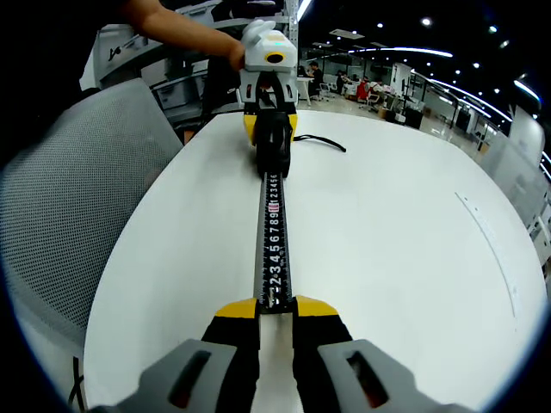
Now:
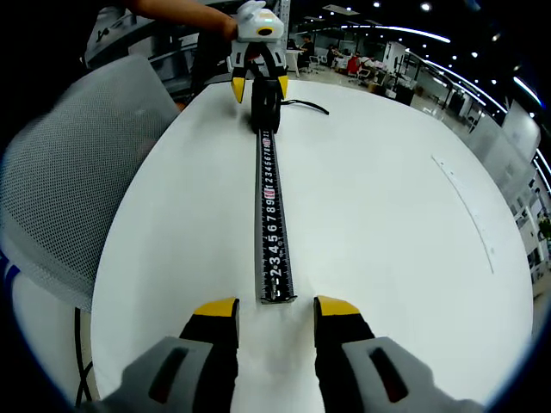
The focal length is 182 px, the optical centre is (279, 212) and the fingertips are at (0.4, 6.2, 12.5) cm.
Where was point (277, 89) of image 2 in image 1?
[285, 122]
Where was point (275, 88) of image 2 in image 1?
[284, 121]
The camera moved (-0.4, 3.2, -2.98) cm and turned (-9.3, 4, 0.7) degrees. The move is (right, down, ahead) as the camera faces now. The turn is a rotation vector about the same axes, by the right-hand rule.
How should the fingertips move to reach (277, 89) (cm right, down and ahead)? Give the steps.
In image 1: (285, 122)
Lens distortion: too large to triangulate
Depth by eye ≈ 22.7 cm
Right of the camera ≈ -0.2 cm
Down from the camera ≈ -18.4 cm
From the fingertips = (right, down, depth) - fingertips = (-0.2, -18.4, 22.7) - (0.4, 6.2, 12.5) = (-0.6, -24.6, 10.2) cm
Would closing now pinch that exact spot? no
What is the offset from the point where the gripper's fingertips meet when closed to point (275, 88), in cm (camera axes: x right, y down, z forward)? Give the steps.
In image 1: (284, 121)
Lens distortion: too large to triangulate
Depth by eye ≈ 22.5 cm
Right of the camera ≈ -0.5 cm
Down from the camera ≈ -18.4 cm
From the fingertips = (right, down, depth) - fingertips = (-0.5, -18.4, 22.5) - (0.4, 6.2, 12.5) = (-0.9, -24.6, 10.0) cm
Would closing now pinch that exact spot? no
